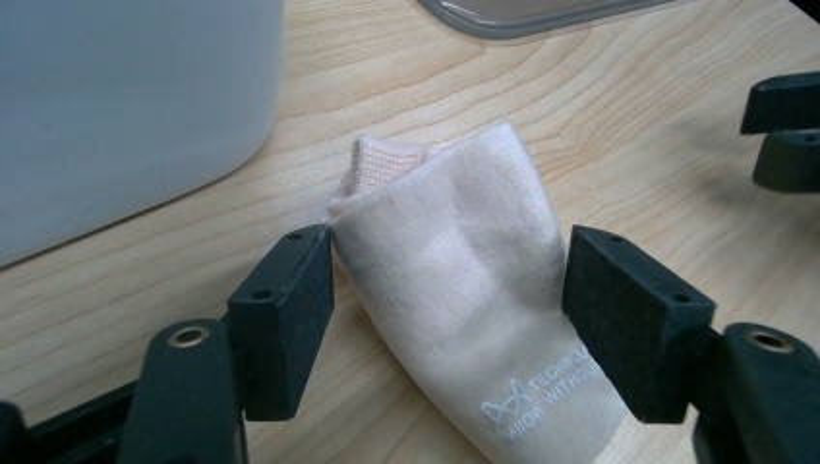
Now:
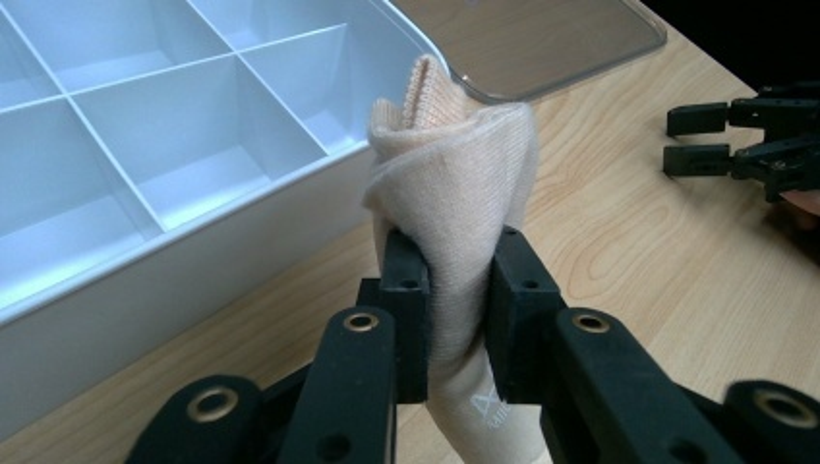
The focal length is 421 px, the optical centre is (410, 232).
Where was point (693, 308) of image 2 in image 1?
hidden
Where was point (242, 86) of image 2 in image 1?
out of view
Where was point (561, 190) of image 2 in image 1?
[565, 160]
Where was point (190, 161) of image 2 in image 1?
out of view
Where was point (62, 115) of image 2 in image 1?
out of view
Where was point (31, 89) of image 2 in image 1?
out of view
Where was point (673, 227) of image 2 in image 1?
[739, 226]
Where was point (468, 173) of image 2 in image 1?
moved
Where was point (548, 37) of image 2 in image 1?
out of view
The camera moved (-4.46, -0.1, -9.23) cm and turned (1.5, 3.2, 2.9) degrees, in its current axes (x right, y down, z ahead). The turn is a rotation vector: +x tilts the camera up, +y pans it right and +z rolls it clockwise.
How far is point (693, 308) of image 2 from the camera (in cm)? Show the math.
Match in image 1: hidden, so can't triangulate
Estimated depth ~ 25.2 cm
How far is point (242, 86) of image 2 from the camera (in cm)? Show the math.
Match in image 1: out of view, so can't triangulate
Estimated depth ~ 17.9 cm
